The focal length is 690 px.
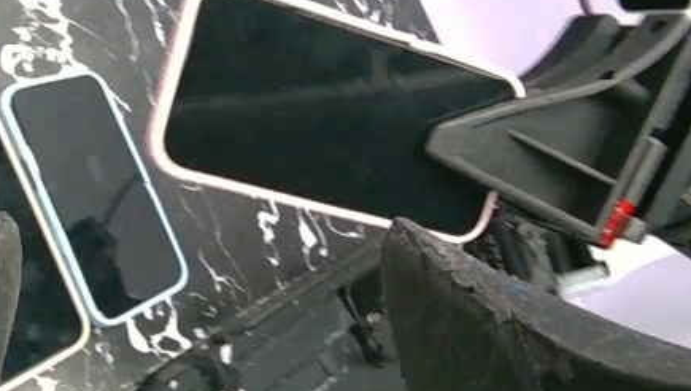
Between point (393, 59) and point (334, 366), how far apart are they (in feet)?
1.003

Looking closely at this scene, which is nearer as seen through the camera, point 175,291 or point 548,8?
point 175,291

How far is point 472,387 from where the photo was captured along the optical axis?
10.7 cm

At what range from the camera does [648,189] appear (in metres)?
0.316

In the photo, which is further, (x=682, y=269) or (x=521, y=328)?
(x=682, y=269)

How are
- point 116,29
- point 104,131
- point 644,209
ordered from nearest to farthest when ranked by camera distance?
point 644,209
point 104,131
point 116,29

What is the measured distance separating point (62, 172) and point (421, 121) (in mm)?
213

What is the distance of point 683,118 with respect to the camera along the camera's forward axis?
314 millimetres

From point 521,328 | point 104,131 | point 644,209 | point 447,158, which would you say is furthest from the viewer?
point 104,131

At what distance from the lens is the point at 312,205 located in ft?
0.928

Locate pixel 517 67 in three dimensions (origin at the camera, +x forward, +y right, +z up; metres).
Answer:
(0.811, 0.187, 0.145)

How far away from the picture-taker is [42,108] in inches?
14.90

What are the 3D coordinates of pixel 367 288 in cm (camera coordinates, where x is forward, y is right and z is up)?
(57.5, 1.5, -7.4)

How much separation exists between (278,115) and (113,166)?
18.6 centimetres

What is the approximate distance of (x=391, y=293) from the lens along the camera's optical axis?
0.485ft

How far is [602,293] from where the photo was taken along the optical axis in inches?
33.61

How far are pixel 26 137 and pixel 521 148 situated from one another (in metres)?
0.259

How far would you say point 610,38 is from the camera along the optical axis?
33.7cm

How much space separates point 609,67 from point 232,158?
0.164 metres

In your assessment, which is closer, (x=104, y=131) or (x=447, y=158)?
(x=447, y=158)

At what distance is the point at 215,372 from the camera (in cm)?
44.2

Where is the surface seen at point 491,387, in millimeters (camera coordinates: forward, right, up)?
(100, 19, -26)

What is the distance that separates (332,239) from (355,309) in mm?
57
